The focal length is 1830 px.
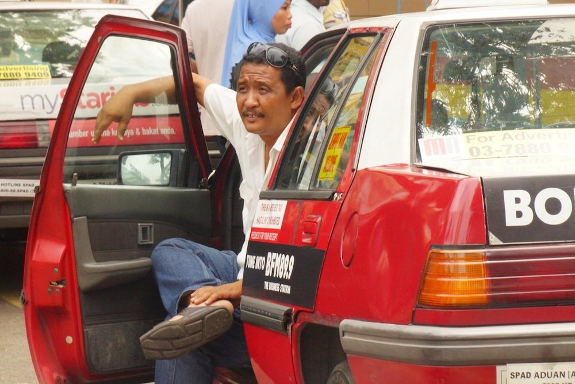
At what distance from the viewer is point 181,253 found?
273 inches

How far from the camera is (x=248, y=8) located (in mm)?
10655

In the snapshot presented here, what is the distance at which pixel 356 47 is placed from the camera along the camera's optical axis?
5947 mm

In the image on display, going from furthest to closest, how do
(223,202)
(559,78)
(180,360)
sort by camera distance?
1. (223,202)
2. (180,360)
3. (559,78)

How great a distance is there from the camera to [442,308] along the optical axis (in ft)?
14.7

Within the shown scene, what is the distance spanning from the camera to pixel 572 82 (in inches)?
208

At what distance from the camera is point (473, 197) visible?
4451 mm

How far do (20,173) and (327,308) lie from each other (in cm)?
663

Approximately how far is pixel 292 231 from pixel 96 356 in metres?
1.62

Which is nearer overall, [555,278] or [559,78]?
[555,278]

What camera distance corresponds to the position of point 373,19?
6.06m

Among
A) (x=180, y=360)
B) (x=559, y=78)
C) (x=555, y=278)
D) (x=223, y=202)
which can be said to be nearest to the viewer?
(x=555, y=278)

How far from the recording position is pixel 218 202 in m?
8.01

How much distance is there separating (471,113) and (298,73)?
2.05 m

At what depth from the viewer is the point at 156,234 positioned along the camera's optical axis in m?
7.42

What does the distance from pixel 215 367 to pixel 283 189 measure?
1106 mm

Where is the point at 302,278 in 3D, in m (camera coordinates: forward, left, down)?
(5.36, -0.04, 0.25)

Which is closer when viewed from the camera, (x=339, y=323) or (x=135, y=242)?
(x=339, y=323)

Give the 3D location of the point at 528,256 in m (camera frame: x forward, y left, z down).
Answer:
(4.45, -0.59, 0.16)

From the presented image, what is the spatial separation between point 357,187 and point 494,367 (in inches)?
31.2

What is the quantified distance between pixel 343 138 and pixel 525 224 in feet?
3.67

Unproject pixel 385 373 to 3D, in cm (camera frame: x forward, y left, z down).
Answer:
(465, -25, 46)

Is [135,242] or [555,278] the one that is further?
[135,242]
